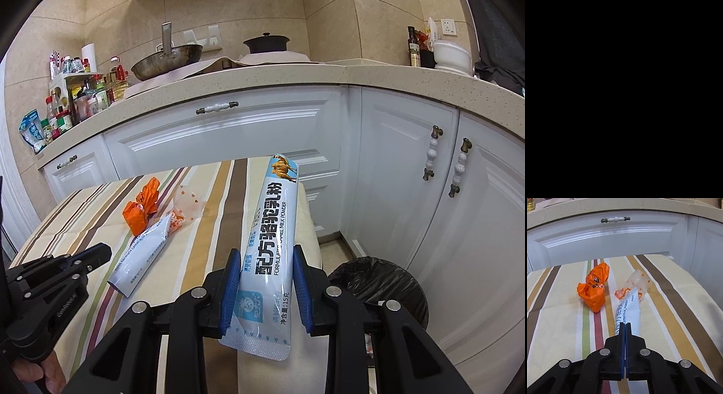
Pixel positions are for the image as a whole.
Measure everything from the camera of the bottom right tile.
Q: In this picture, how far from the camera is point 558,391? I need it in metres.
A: 0.045 m
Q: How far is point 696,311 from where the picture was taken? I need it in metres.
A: 0.210 m
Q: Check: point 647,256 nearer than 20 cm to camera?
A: No
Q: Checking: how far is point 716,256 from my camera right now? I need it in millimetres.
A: 482 mm
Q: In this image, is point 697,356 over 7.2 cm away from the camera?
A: Yes
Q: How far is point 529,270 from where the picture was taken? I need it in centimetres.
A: 44.4 cm
